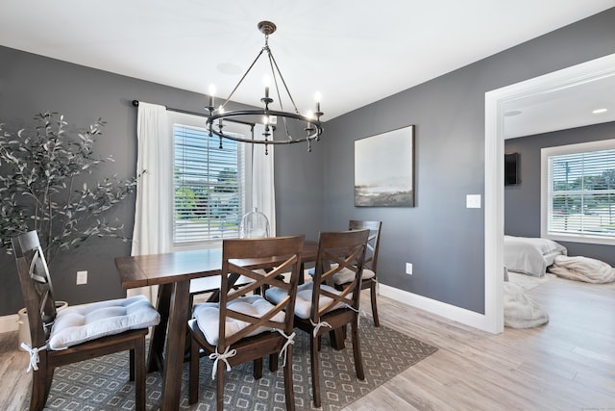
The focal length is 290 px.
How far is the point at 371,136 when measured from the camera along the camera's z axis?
377 centimetres

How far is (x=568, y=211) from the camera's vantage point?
529 centimetres

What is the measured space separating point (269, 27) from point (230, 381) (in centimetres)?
250

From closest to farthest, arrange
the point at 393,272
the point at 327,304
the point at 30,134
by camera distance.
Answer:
the point at 327,304, the point at 30,134, the point at 393,272

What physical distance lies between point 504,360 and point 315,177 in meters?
3.14

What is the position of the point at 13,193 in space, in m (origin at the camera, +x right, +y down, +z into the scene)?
(-2.47, -0.10, 2.40)

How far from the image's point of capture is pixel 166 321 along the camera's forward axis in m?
1.96

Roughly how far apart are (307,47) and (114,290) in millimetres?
3009

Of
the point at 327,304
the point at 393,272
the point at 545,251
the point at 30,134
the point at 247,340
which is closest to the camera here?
the point at 247,340

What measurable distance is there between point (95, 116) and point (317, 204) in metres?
2.94

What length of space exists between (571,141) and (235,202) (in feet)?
19.7

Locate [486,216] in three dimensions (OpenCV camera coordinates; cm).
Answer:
(162, 10, 258)

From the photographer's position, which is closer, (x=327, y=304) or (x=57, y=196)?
(x=327, y=304)

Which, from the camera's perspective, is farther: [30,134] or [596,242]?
[596,242]

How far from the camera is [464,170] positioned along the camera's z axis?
110 inches

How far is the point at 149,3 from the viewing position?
192 centimetres

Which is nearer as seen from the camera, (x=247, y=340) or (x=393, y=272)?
(x=247, y=340)

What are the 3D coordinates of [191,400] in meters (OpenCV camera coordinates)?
(-0.66, 1.11, 1.62)

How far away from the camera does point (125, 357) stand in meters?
2.14

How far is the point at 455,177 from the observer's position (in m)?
2.87

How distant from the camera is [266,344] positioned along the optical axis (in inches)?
58.1

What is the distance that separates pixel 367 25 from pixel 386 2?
0.26m

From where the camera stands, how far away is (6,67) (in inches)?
98.0
